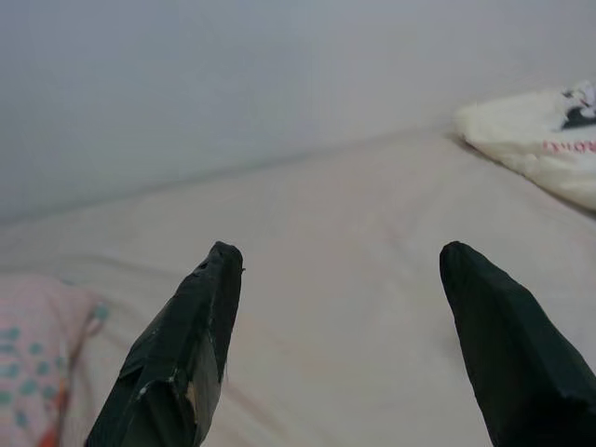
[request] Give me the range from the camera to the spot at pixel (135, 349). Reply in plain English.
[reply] It's roughly 68 mm from the lens.
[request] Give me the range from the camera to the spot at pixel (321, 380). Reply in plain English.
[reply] It's roughly 435 mm from the lens.
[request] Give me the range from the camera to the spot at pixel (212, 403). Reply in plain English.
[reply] It's roughly 78 mm from the lens.
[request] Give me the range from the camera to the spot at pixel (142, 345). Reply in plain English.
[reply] It's roughly 68 mm from the lens.
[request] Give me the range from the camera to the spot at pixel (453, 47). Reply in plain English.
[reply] It's roughly 853 mm from the lens.
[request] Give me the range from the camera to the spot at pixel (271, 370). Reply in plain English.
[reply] It's roughly 449 mm from the lens.
